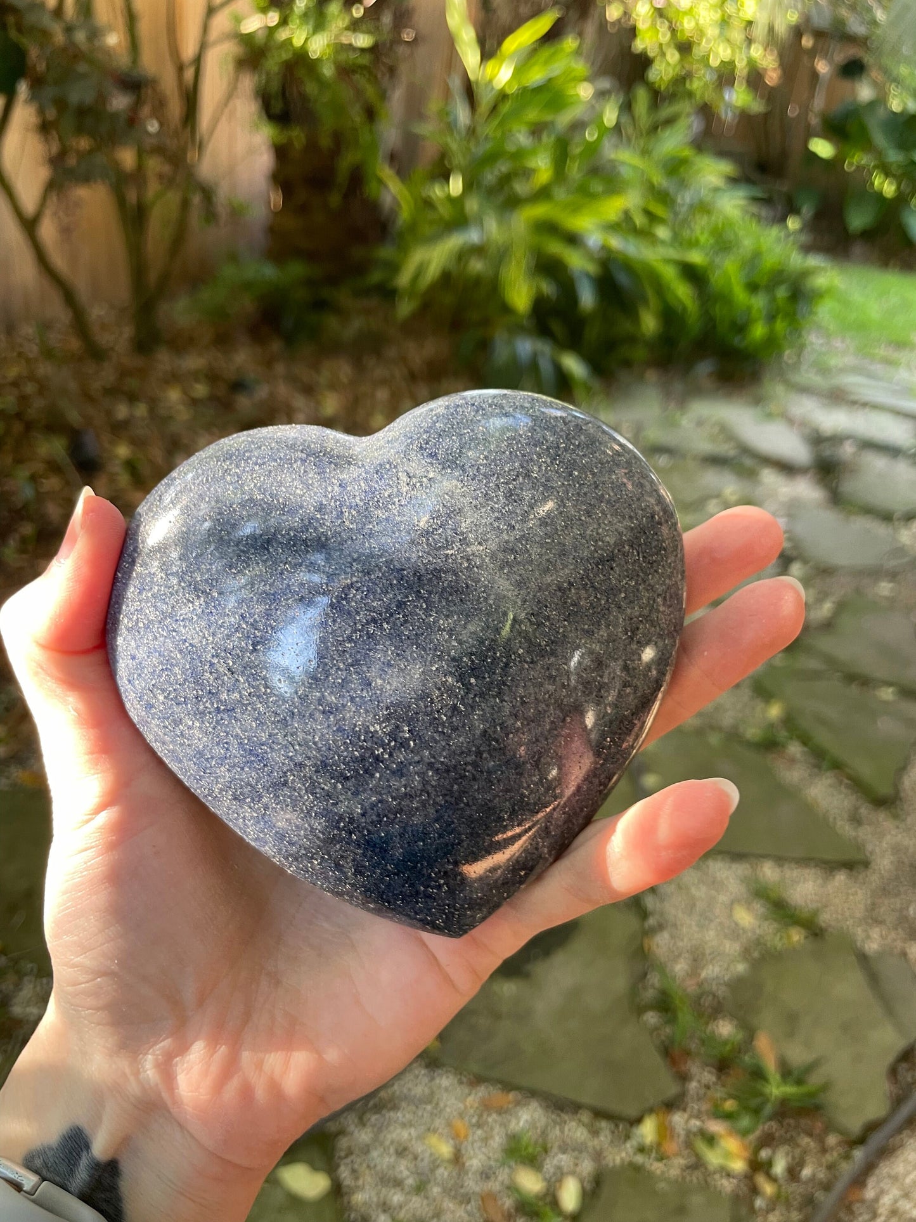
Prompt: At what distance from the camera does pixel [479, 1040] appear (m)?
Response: 1.63 m

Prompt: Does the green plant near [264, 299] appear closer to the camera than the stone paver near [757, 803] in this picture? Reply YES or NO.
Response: NO

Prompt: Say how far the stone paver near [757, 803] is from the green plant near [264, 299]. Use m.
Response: 1.82 m

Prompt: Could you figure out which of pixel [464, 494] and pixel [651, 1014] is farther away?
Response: pixel [651, 1014]

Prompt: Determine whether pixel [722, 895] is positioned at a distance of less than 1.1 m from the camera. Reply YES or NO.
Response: NO

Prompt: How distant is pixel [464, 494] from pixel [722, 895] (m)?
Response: 0.95 m

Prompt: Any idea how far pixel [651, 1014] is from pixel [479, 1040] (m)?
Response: 0.25 m

